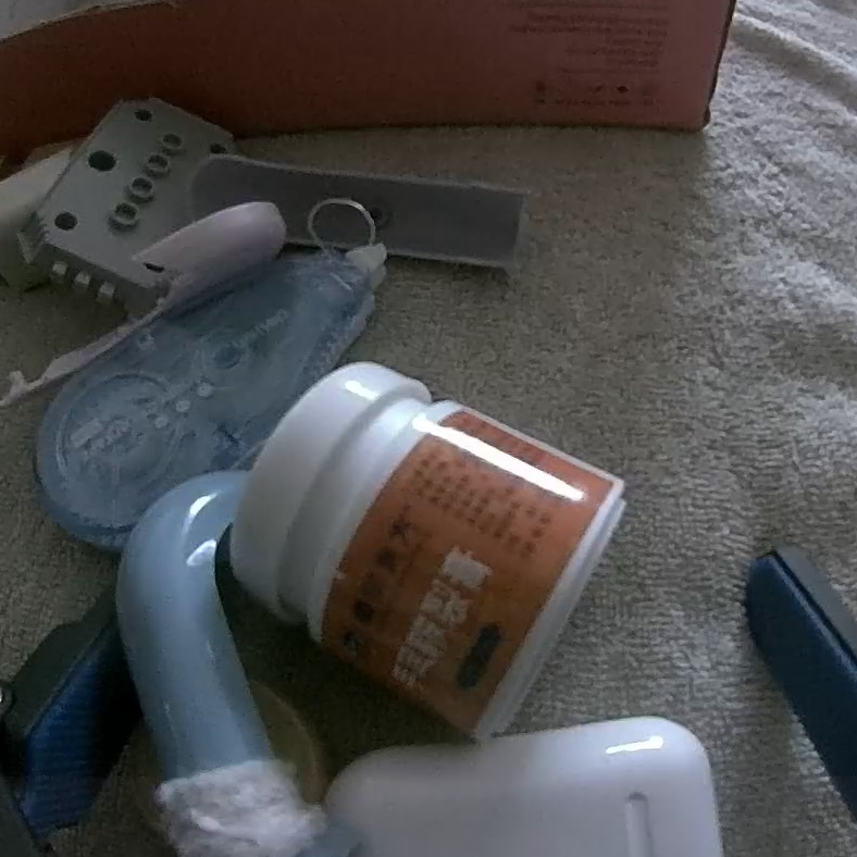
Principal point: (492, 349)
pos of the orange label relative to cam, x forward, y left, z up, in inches 2.8, 0.0, -0.7
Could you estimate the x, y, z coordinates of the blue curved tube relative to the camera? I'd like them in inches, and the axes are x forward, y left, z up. 2.8, 1.4, -1.5
